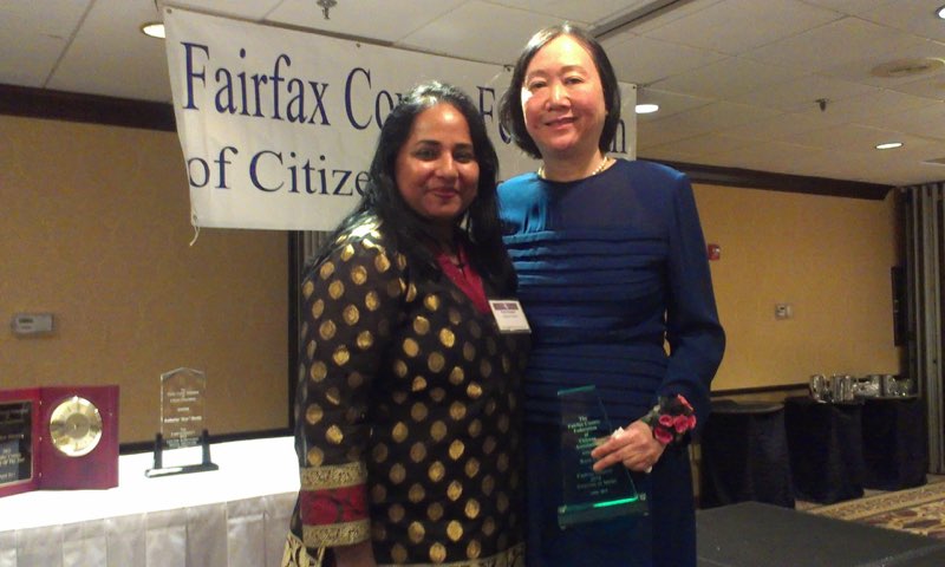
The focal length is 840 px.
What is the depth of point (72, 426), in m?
1.834
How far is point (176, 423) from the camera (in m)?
2.104
